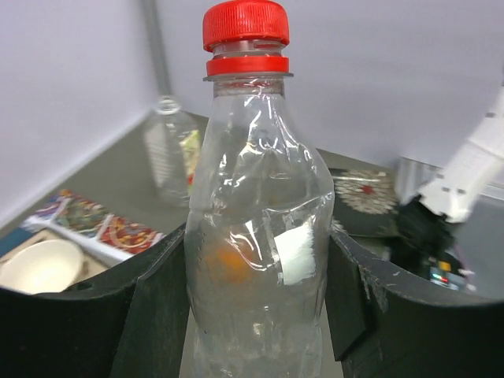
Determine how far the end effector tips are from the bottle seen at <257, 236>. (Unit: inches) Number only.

1.9

